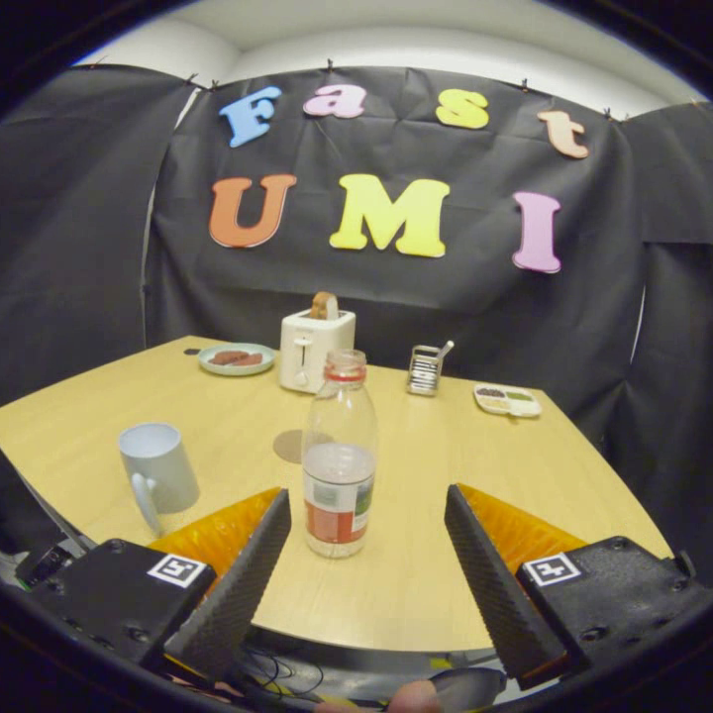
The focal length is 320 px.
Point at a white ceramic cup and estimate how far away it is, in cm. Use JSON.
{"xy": [152, 454], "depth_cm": 26.5}
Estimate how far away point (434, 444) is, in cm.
50.2
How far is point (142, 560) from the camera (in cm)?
6.1
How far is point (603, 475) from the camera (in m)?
0.401
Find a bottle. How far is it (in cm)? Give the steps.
Location: (338, 442)
Opposite edges: (302, 454), (375, 454)
Size in the image = 375 - 302 = 73 px
Actual size ≈ 5.4 cm
Distance = focal length × actual size / size in the image = 320 × 5.4 / 73 = 23.7 cm
